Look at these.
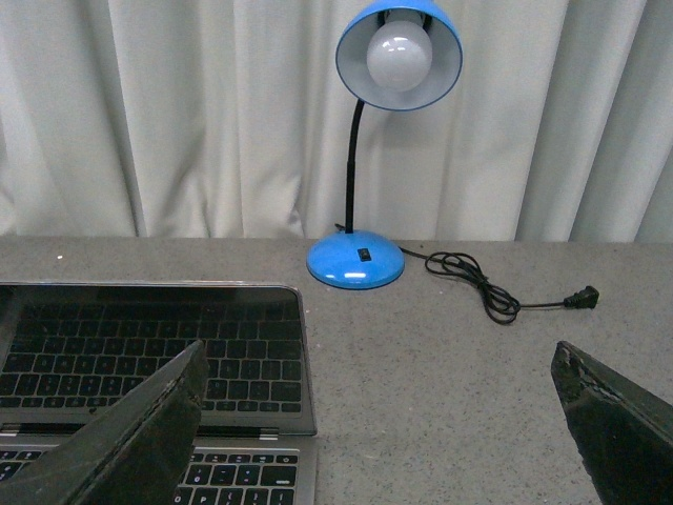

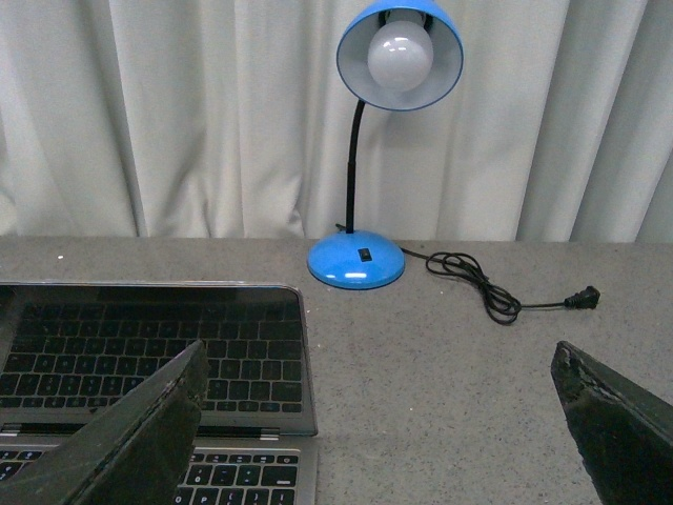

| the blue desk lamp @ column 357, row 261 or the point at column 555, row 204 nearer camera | The blue desk lamp @ column 357, row 261. |
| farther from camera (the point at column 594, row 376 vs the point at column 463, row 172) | The point at column 463, row 172. |
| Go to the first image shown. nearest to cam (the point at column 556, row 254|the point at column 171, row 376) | The point at column 171, row 376. |
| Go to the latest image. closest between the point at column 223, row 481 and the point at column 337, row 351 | The point at column 223, row 481. |
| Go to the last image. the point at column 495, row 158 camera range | 0.61 metres. |
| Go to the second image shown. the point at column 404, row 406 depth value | 0.39 metres. |
